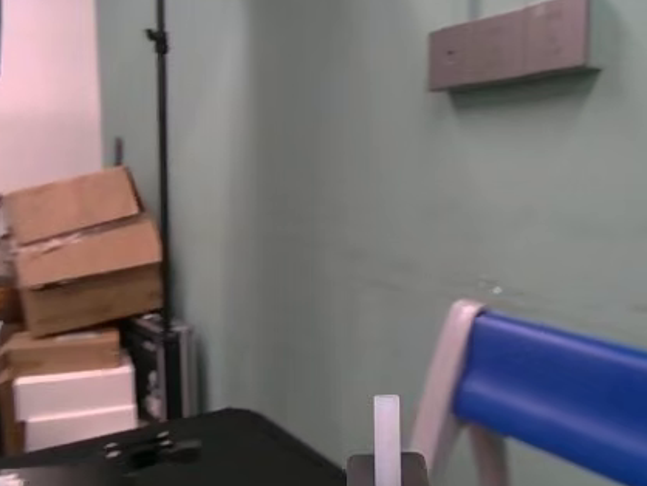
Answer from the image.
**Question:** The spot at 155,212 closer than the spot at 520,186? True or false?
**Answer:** False.

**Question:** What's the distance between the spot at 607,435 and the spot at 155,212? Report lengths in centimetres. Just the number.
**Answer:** 193.9

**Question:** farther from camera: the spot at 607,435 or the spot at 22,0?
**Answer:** spot at 22,0

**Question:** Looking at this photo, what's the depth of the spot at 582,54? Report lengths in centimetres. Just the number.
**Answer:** 69.1

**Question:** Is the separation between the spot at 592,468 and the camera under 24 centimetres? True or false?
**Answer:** False.

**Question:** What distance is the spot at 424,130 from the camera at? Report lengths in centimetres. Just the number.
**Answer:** 97.4

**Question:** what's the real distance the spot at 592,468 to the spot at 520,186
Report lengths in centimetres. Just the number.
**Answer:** 55.8

